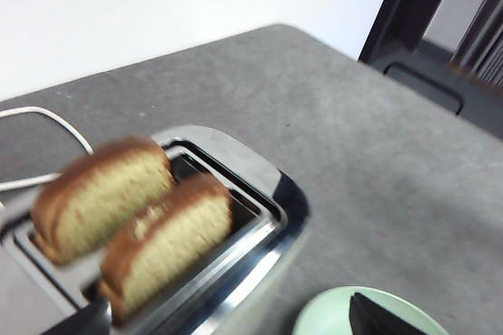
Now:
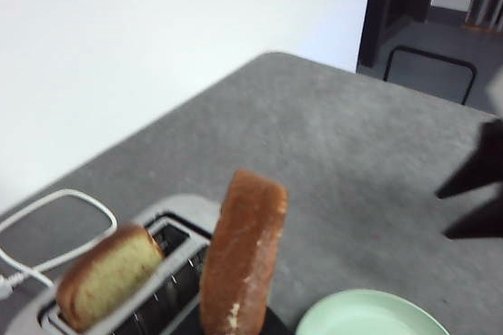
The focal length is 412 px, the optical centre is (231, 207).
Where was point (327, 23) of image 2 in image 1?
[342, 14]
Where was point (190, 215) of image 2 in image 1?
[213, 150]
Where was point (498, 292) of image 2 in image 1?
[502, 315]
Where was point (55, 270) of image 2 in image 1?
[8, 196]
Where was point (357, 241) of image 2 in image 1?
[363, 235]
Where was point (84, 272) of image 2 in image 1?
[80, 181]
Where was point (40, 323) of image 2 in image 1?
[1, 243]
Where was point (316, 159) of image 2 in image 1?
[325, 141]
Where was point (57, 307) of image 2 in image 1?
[30, 224]
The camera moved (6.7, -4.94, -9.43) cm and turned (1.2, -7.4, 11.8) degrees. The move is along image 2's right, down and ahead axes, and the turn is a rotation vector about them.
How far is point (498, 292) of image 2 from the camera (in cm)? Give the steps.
Same point in image 1: (502, 315)
Lens distortion: small
With the camera's turn undone = (502, 315) rotated by (-1.2, 7.4, -11.8) degrees = (607, 266)
Disparity in x = 607 - 498 = 109 px
Pixels from centre = 607 - 231 = 376 px
Depth = (focal length · move right - pixels from centre · move ahead) / disparity = (412 · 6.7 - 376 · (-9.43)) / 109 = (2760.4 - (-3545.68)) / 109 = 6306.08 / 109 = 57.9 cm
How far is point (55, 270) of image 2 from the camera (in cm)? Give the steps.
Same point in image 1: (8, 196)
Lens distortion: small
With the camera's turn undone = (8, 196) rotated by (-1.2, 7.4, -11.8) degrees = (75, 243)
Disparity in y = 243 - 270 = -27 px
Pixels from centre = 243 - 207 = 36 px
Depth = (focal length · move down - pixels from centre · move ahead) / disparity = (412 · (-4.94) - 36 · (-9.43)) / (-27) = (-2035.28 - (-339.48)) / (-27) = -1695.8 / (-27) = 62.8 cm
